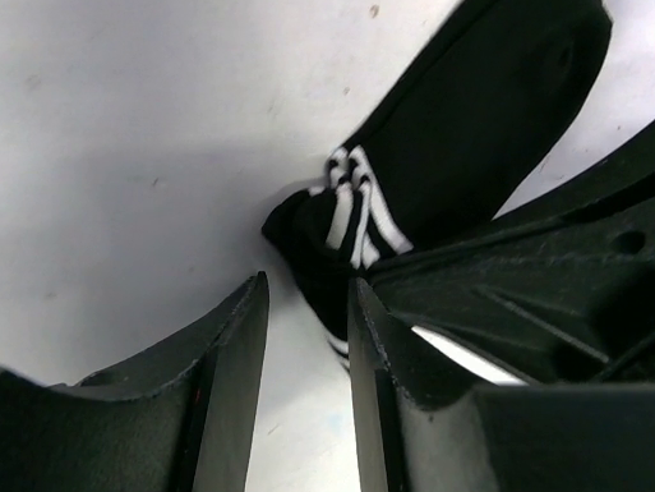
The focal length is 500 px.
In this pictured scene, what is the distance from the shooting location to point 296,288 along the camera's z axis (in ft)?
0.534

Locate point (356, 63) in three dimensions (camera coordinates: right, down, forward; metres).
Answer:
(0.008, -0.052, 0.140)

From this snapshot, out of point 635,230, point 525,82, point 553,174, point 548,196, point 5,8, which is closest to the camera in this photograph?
point 5,8

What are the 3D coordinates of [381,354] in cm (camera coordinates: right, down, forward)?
(0.9, 1.9, 8.9)

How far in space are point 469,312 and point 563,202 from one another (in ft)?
0.150

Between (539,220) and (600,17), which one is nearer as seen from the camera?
(539,220)

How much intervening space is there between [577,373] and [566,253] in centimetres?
4.9

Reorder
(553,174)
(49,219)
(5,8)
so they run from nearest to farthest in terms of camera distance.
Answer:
(5,8), (49,219), (553,174)

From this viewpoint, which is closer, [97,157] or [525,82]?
[97,157]

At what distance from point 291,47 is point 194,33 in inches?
1.03

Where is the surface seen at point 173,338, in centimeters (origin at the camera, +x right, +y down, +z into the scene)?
(-3.0, 1.8, 9.6)

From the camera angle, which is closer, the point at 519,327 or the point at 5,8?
the point at 5,8

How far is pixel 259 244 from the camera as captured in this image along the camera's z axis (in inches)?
5.80

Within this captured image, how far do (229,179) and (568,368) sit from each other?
128 mm

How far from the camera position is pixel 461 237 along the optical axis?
0.164m

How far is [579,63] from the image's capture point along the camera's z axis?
0.192 m

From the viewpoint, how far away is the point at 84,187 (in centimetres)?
11.1

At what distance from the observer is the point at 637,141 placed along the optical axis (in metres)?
0.148

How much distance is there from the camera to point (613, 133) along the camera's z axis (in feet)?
0.817

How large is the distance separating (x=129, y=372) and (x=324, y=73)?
9.3 centimetres

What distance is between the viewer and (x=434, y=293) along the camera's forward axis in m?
0.163

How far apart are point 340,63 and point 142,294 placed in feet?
0.270

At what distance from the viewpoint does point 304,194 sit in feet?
0.486
